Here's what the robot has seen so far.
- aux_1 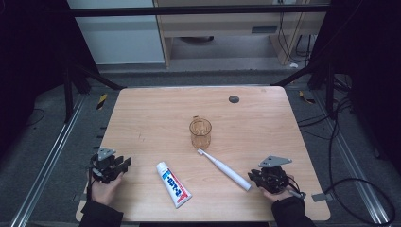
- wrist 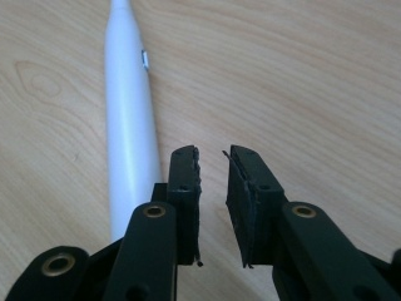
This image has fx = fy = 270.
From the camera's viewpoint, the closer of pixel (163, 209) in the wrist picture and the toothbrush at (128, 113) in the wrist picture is pixel (163, 209) in the wrist picture.
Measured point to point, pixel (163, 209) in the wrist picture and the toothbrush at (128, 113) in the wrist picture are 0.085 m apart.
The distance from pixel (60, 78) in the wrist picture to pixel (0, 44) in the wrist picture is 0.062 m.
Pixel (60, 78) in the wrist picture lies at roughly 0.171 m from the camera.
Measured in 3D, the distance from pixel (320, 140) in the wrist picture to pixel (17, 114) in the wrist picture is 0.177 m.
